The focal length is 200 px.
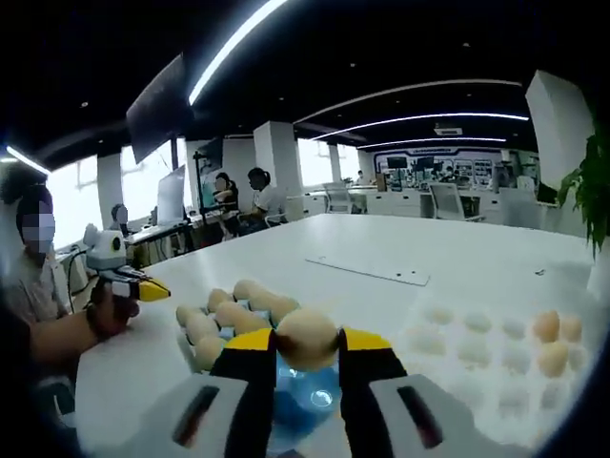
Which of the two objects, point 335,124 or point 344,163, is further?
point 344,163

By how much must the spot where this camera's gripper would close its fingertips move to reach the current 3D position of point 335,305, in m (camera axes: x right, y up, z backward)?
(0.030, -0.049, -0.162)

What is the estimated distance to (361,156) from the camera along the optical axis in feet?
18.43

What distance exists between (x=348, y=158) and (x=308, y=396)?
227.62 inches

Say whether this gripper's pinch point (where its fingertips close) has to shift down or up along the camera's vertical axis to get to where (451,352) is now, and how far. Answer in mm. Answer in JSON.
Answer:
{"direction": "down", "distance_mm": 48}

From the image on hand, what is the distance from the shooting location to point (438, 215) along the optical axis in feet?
5.92

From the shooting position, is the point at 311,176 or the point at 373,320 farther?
the point at 311,176

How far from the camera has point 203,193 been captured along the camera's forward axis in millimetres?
1800

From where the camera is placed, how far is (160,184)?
0.82 meters

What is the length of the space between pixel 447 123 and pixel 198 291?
598.4cm

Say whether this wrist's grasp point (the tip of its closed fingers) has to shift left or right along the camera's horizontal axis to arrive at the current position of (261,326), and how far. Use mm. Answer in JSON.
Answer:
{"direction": "left", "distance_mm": 60}

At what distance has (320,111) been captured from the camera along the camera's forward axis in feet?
11.92

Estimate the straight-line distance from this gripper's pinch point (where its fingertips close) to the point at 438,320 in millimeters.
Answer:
140

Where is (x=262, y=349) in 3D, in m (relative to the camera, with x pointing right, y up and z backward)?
(-0.021, -0.052, -0.081)

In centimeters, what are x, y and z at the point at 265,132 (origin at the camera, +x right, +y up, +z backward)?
(-96.1, 233.0, -398.0)

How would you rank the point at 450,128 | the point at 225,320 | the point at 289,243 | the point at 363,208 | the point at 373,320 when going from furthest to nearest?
the point at 450,128, the point at 363,208, the point at 289,243, the point at 373,320, the point at 225,320

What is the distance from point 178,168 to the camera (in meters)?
0.70

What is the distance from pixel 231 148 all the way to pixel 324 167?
258.9cm

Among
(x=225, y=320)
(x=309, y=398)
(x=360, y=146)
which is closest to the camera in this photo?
(x=309, y=398)

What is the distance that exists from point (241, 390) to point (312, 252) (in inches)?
19.51

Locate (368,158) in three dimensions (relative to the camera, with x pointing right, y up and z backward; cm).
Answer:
(179.9, 233.9, -554.3)

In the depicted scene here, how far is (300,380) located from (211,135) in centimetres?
515.6

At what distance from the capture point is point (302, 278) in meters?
0.40

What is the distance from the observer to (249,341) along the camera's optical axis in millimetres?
88

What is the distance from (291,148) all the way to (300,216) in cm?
175.6

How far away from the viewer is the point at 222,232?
2150 millimetres

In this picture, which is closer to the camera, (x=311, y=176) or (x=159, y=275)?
(x=159, y=275)
